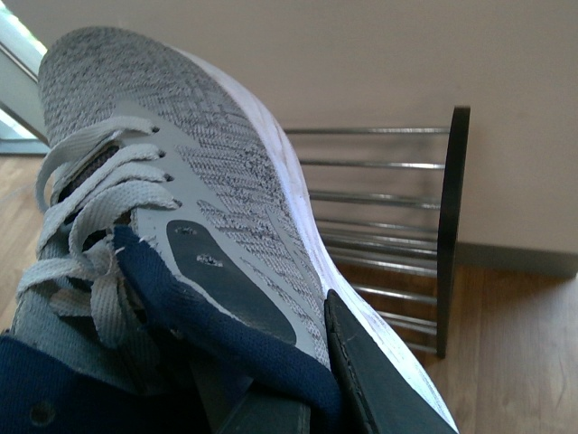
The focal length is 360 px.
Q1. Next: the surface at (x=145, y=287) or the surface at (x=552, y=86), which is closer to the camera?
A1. The surface at (x=145, y=287)

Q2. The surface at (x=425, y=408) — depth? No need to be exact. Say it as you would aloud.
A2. Six centimetres

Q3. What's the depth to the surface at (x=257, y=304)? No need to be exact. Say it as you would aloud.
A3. Seven centimetres

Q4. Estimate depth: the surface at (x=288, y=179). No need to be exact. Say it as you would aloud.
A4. Fourteen centimetres

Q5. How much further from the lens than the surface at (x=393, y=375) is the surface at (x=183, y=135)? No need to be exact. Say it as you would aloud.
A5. Six centimetres

